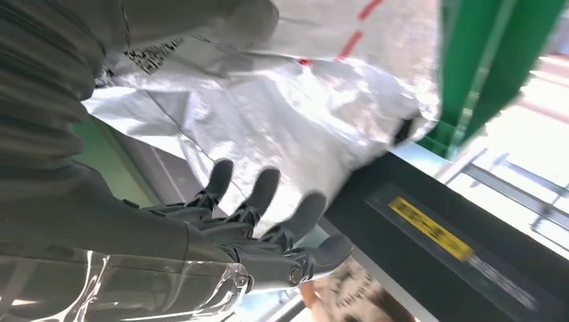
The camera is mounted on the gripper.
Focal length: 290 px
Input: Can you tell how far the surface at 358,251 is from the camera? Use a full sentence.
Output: The depth of the surface at 358,251 is 13.0 inches.
